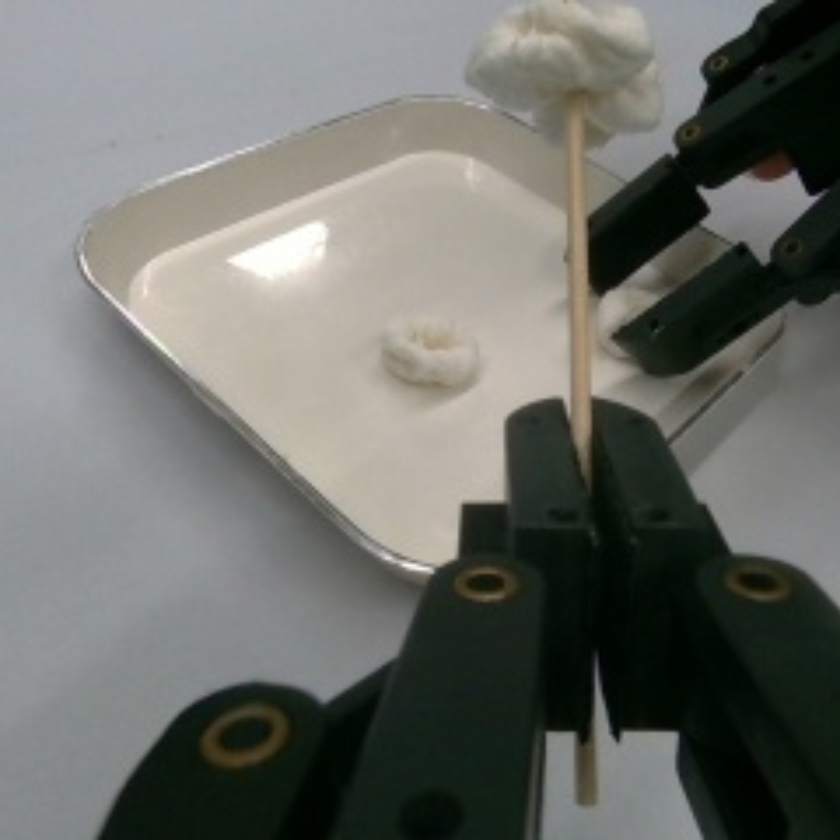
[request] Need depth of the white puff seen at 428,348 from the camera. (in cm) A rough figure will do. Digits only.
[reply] 19
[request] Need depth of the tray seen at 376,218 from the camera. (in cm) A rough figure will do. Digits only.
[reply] 24
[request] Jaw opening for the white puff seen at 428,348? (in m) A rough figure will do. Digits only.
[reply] 0.02
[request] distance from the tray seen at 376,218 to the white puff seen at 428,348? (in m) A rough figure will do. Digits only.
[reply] 0.07
